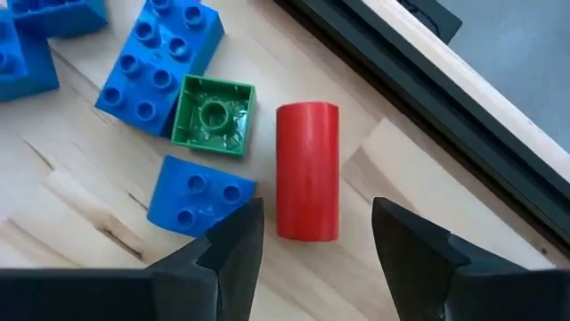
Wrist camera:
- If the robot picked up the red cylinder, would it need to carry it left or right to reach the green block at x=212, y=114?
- left
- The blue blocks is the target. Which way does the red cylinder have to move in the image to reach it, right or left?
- left
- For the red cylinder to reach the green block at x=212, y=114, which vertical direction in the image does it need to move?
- up
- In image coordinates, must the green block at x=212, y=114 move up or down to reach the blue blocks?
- up
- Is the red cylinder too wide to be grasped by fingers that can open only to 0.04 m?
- no
